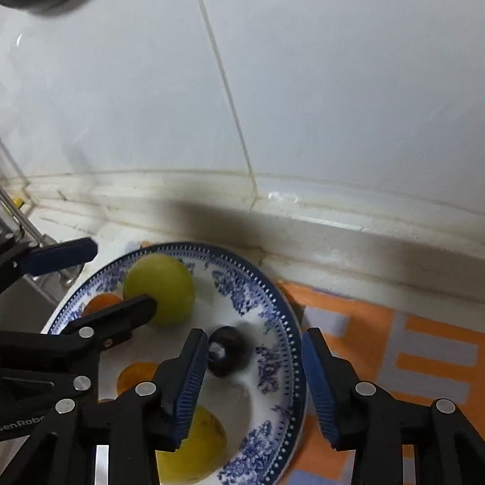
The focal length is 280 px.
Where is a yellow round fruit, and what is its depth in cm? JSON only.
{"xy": [160, 276], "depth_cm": 16.6}
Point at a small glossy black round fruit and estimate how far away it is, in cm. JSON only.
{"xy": [228, 352], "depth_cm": 15.4}
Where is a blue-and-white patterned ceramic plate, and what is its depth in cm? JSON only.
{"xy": [259, 404], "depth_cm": 13.7}
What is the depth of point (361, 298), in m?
0.169
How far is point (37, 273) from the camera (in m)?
0.141
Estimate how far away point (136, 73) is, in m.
0.142
